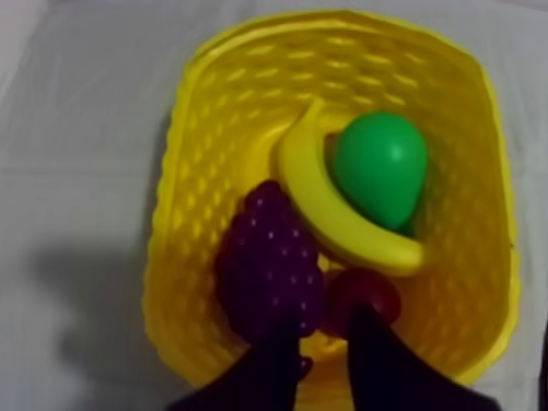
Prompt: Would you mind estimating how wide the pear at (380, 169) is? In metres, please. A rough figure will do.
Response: 0.07 m

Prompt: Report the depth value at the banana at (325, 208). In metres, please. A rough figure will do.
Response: 0.29 m

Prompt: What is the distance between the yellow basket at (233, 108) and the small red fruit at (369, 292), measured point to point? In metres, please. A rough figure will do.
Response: 0.16 m

